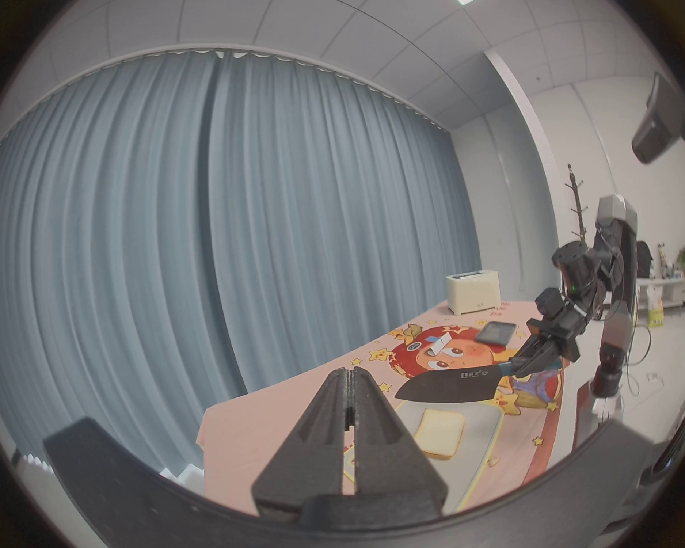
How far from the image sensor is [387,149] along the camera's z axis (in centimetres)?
150.2

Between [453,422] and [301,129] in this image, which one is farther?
[301,129]

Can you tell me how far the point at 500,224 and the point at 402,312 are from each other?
80.70 inches

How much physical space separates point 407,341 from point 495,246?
8.485 ft

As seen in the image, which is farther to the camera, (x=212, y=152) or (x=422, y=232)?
(x=422, y=232)

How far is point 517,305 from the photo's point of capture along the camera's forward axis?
63.6 centimetres

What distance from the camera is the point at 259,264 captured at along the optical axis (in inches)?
36.00

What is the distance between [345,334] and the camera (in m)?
1.190

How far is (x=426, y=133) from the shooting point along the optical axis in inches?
76.05

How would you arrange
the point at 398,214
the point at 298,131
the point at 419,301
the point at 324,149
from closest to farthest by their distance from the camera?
the point at 298,131, the point at 324,149, the point at 398,214, the point at 419,301

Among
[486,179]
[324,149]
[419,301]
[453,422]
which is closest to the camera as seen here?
[453,422]

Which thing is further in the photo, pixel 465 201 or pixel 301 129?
pixel 465 201

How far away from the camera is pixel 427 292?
170.5 centimetres

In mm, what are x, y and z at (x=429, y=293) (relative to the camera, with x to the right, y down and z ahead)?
(827, 187, 1717)

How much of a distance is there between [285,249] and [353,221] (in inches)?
20.50

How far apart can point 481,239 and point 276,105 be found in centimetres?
290.2

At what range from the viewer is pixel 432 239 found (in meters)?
1.777

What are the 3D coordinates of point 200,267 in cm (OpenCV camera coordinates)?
(-65.7, -3.0, 75.8)

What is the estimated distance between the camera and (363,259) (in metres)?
1.313

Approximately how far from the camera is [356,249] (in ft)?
4.175

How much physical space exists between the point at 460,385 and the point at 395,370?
0.261 m

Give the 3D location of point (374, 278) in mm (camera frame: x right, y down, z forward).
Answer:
(225, 33, 1333)

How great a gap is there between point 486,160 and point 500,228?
99.4 cm
